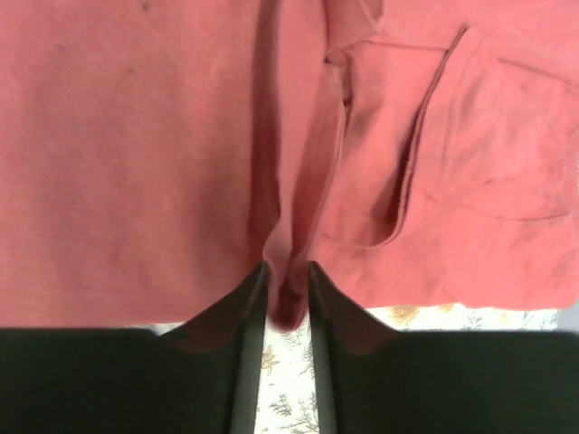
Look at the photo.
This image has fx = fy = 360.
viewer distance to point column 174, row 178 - 16.5cm
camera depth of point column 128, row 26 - 14.6cm
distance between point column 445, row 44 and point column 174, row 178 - 17.1cm
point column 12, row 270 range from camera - 15.1cm
